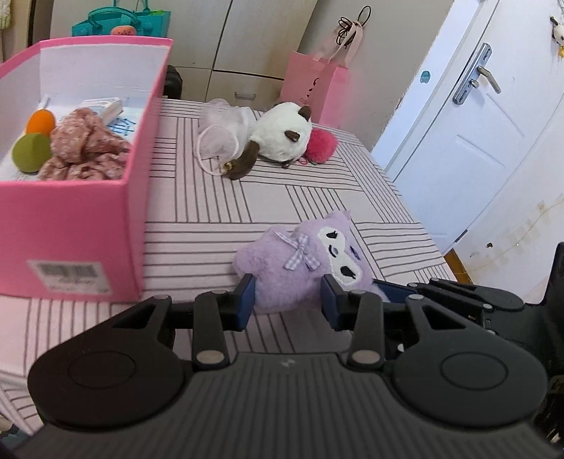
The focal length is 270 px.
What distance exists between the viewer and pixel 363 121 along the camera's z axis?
0.702 m

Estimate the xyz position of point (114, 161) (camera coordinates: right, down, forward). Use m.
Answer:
(-0.140, -0.055, 0.185)

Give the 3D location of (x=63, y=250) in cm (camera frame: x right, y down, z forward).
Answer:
(-10.9, 1.2, 9.9)

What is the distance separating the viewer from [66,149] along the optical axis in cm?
15.5

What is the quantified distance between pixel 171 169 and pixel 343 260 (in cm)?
19.9

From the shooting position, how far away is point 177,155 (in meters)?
0.280

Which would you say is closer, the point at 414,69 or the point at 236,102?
the point at 414,69

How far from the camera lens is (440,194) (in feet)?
2.982

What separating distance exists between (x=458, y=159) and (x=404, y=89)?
40.2 centimetres

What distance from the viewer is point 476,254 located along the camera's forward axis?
122.3cm

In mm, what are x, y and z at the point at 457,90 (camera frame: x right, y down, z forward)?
(494, -384, 550)

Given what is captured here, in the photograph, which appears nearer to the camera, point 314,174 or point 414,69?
point 314,174

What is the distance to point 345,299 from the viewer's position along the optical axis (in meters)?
0.115

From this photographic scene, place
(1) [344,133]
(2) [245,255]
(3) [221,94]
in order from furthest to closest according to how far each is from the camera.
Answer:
1. (3) [221,94]
2. (1) [344,133]
3. (2) [245,255]

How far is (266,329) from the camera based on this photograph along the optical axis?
0.616 ft

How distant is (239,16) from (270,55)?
0.787 ft

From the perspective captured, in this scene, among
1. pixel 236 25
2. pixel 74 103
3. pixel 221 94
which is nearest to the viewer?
pixel 74 103

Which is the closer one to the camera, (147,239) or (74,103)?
(147,239)

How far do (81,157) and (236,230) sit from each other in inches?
6.15

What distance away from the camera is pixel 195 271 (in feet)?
0.652

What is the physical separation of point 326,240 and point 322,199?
0.450ft

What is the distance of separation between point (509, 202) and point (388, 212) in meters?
1.229

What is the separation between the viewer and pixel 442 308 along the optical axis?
8.5cm
